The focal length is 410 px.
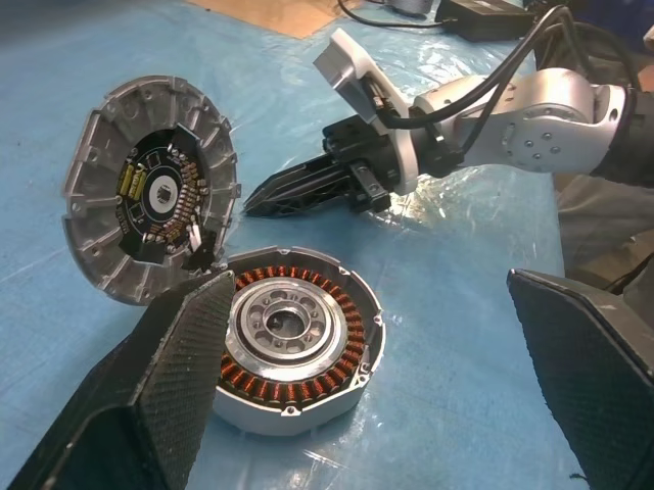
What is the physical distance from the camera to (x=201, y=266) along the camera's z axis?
191mm

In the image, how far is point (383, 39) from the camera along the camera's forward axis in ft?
1.942

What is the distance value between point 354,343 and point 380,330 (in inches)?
0.55

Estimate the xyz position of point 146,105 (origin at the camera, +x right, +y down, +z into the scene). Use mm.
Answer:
(-67, -52, 146)

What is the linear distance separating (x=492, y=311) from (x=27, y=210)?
0.985 ft

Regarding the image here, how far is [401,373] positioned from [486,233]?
5.91 inches

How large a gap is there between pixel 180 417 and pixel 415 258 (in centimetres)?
22.2

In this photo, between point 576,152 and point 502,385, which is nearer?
point 502,385

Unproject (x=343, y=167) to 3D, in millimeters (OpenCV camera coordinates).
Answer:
(9, -54, 272)

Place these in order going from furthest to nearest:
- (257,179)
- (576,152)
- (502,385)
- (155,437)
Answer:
(257,179) > (576,152) > (502,385) > (155,437)

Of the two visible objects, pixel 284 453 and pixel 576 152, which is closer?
pixel 284 453

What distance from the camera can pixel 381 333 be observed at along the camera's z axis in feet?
0.621

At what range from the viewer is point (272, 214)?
28.0 cm

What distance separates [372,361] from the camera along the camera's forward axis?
0.183 metres

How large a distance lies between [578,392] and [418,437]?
13.3cm

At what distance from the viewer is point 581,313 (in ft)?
0.237

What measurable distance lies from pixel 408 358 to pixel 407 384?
0.015 meters

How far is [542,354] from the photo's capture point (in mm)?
86

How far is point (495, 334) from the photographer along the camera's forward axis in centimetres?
24.2

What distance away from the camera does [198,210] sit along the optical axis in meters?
0.189

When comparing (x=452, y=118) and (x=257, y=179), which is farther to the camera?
(x=257, y=179)

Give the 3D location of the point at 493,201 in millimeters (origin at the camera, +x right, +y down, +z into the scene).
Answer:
(137, -40, 342)

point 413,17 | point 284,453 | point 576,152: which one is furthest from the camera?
point 413,17
